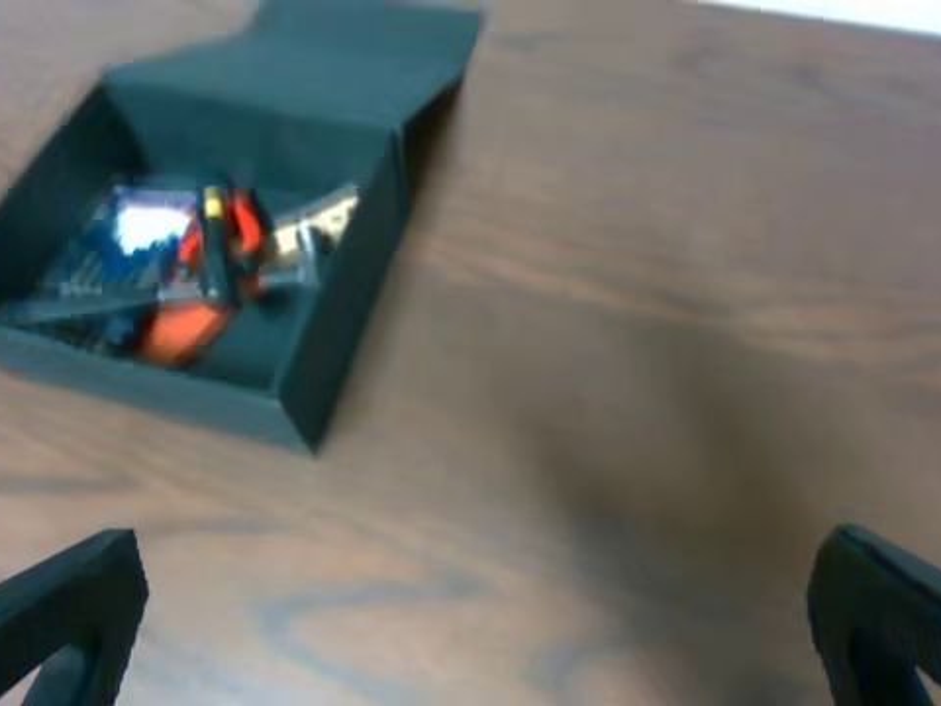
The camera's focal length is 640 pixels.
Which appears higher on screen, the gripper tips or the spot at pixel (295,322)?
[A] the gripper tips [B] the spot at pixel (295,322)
[B] the spot at pixel (295,322)

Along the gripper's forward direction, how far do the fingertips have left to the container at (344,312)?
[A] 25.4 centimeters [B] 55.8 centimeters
[A] 25.4 centimeters

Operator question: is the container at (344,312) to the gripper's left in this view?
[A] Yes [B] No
[A] Yes

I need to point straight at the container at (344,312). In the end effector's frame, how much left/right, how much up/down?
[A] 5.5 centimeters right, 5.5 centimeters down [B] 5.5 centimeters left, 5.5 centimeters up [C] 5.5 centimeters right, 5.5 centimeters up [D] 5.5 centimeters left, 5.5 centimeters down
[D] 5.5 centimeters left, 5.5 centimeters down

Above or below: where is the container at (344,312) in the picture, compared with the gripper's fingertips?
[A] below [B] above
[B] above

